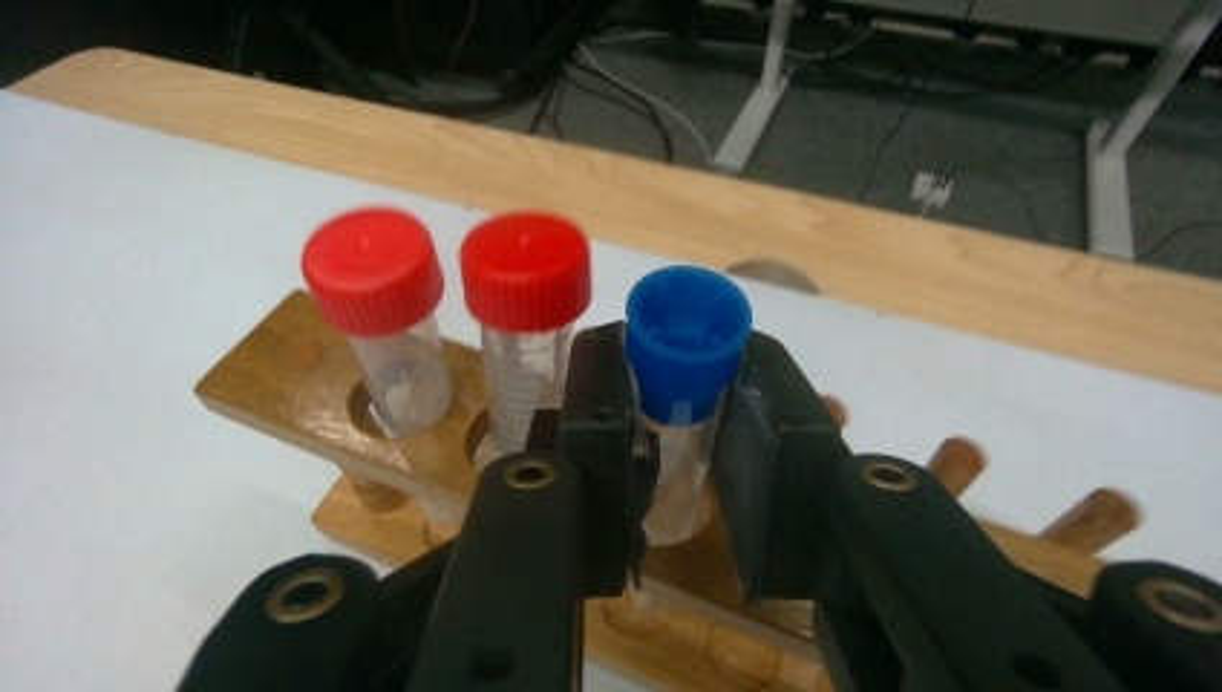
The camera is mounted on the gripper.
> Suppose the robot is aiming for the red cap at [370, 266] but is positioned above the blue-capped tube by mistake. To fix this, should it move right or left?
Left.
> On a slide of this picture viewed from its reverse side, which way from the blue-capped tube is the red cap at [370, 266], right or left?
Right.
